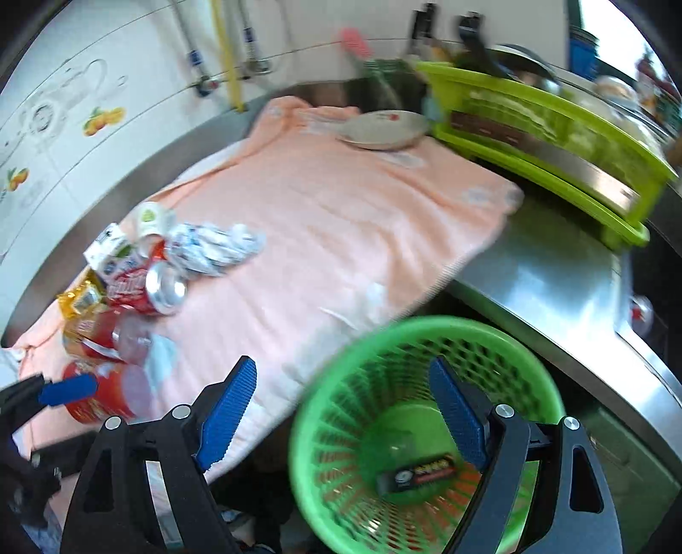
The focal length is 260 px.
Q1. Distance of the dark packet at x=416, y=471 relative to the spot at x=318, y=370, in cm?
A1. 28.3

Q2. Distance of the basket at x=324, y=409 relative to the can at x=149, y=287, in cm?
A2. 22.6

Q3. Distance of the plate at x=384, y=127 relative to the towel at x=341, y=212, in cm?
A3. 29.2

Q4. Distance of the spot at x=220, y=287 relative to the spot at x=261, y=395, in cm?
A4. 14.1

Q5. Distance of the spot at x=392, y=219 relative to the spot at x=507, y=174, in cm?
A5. 25.7

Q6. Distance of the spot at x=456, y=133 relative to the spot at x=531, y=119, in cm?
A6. 12.9

